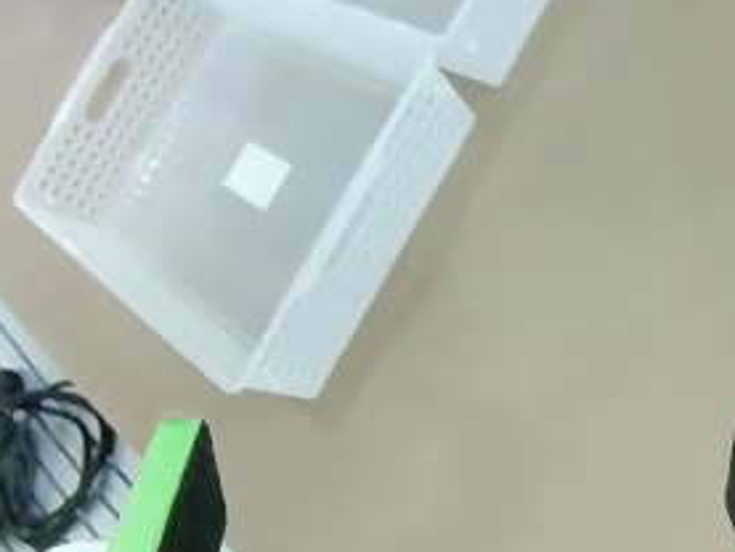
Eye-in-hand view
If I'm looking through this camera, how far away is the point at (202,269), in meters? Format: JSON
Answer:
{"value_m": 0.647}
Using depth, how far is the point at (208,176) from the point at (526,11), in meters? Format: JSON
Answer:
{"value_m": 0.256}
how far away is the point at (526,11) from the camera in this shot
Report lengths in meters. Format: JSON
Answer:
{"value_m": 0.542}
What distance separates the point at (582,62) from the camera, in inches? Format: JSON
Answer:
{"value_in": 20.8}
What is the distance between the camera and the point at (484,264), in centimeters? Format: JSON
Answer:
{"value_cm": 52.7}
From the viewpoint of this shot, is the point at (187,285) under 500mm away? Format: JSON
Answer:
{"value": false}
